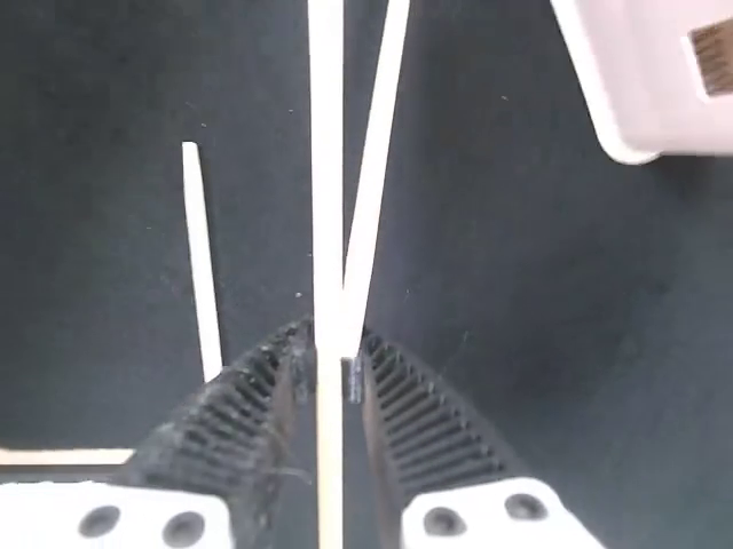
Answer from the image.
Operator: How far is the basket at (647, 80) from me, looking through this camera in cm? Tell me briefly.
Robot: The camera is 18.7 cm from the basket at (647, 80).
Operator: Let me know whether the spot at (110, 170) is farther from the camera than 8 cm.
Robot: Yes
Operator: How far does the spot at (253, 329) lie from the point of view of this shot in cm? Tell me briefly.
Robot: Its depth is about 21.6 cm.
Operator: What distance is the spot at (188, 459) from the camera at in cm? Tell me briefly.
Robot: Depth: 8.7 cm.
